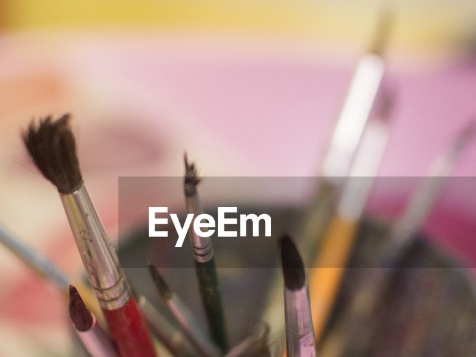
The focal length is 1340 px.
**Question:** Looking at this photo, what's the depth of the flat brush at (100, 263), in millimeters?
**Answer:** 296 millimeters.

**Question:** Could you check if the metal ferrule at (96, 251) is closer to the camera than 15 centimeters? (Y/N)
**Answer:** N.

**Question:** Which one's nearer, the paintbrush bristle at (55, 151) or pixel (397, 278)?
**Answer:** The paintbrush bristle at (55, 151).

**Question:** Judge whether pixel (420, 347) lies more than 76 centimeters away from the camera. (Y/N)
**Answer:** N.

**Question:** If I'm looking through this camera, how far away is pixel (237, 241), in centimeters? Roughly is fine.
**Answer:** 40 centimeters.

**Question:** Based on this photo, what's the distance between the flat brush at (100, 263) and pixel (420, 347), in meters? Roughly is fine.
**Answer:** 0.13 meters.

